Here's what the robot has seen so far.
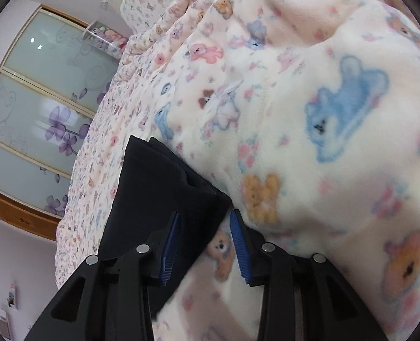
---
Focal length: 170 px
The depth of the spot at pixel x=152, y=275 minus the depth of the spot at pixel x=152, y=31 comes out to -15.2 inches.
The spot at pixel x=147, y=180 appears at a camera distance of 6.4 inches.
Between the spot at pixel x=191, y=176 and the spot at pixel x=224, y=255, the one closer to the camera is the spot at pixel x=224, y=255.
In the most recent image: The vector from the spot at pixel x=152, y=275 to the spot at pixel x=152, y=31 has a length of 27.0 inches.
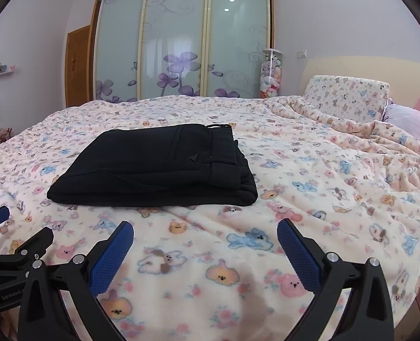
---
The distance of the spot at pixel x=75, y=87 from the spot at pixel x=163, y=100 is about 102.5 inches.
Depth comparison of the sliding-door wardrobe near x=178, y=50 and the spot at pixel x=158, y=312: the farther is the sliding-door wardrobe near x=178, y=50.
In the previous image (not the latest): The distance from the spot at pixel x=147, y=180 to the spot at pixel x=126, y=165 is 1.6 inches.
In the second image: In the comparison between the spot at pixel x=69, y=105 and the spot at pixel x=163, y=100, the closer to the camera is the spot at pixel x=163, y=100.
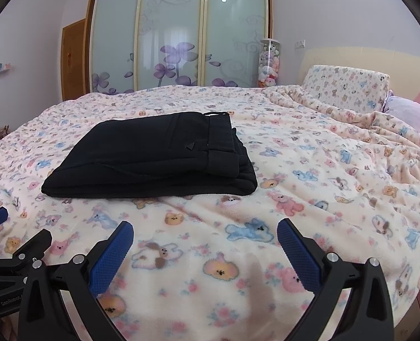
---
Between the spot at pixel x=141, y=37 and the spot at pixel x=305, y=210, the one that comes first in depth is the spot at pixel x=305, y=210.
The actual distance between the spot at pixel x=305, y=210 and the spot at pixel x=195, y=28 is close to 92.8 inches.
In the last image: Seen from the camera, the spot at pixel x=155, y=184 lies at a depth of 8.1 inches.
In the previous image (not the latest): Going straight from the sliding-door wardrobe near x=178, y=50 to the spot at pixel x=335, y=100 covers 75.3 inches.
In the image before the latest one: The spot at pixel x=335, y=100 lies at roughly 28.2 inches from the camera.
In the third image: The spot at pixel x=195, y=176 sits 8.2 inches from the camera.
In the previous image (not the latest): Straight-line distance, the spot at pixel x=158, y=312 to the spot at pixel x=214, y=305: 1.6 inches.
